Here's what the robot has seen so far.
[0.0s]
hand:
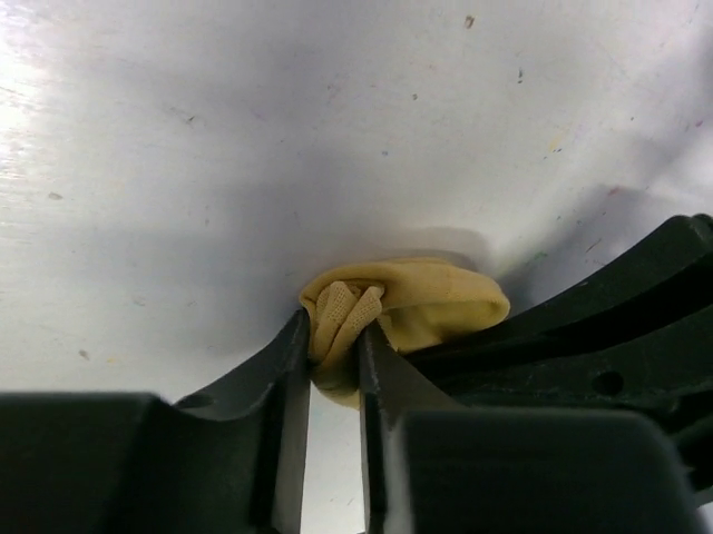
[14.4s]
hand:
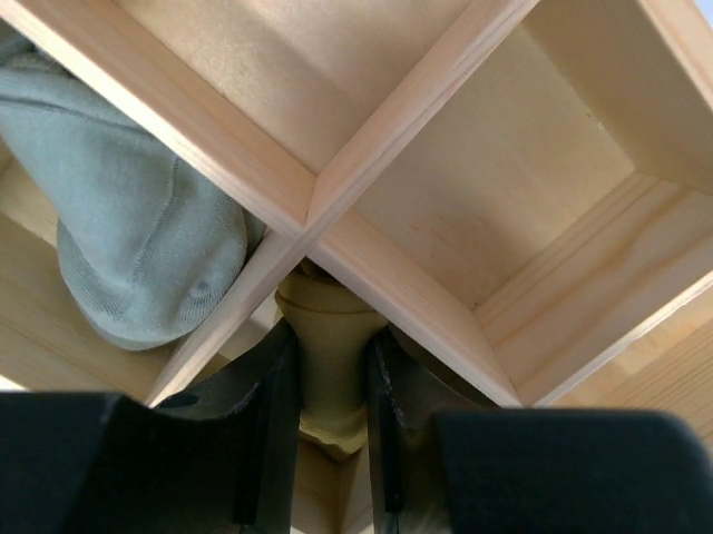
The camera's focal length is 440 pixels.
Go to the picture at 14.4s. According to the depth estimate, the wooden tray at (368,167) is 95 mm from the camera.
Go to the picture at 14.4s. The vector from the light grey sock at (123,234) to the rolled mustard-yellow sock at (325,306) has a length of 56 mm.
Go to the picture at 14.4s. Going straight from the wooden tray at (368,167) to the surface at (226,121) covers 48 mm.
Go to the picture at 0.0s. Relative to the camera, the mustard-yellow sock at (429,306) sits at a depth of 154 mm.
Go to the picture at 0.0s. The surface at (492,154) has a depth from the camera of 143 mm.
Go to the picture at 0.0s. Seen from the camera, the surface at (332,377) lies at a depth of 140 mm.
